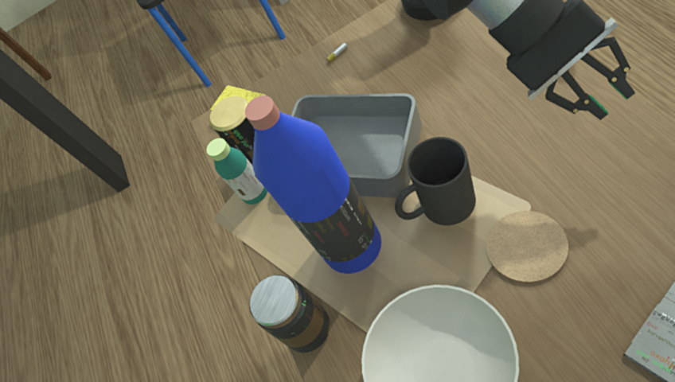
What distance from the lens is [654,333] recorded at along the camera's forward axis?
59.1 cm

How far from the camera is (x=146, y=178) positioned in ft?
7.114

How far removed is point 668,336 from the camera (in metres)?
0.585

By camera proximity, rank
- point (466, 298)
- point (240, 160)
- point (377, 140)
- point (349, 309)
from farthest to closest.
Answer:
point (377, 140) > point (240, 160) > point (349, 309) > point (466, 298)

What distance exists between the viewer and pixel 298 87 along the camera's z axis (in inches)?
38.35

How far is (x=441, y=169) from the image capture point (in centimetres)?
75.4

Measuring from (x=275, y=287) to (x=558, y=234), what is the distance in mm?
359

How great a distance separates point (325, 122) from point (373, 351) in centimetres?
40.5

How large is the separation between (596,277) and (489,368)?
170mm

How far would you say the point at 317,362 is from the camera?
27.64 inches

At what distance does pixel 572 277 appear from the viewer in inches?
25.87

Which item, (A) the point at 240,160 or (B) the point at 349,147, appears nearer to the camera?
(A) the point at 240,160

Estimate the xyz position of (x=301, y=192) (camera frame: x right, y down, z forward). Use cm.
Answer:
(-3.8, 0.2, 57.2)

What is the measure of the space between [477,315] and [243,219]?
0.395 meters

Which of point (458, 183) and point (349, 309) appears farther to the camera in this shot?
point (349, 309)

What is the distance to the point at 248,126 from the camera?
0.814 meters

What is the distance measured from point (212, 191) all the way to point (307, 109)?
120.9 cm

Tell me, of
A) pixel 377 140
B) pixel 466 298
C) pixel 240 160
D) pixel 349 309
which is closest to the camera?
pixel 466 298

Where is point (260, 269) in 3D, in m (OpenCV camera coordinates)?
(-0.113, 0.116, 0.802)

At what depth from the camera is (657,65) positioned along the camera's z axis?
5.609 ft

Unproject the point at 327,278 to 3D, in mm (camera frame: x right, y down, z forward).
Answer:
(-14, 123, 757)

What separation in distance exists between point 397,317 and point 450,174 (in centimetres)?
22.1

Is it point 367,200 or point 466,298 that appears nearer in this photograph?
point 466,298
